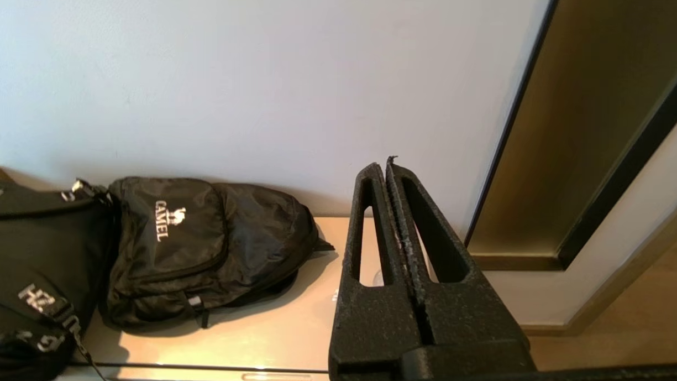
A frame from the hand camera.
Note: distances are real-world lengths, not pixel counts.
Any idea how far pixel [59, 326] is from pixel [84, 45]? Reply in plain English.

About 0.459 meters.

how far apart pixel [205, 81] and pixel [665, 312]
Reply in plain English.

Just about 2.201 meters.

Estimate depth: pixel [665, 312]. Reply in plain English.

Around 1.676 meters.

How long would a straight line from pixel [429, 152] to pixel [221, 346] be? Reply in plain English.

Somewhere around 0.560 meters.

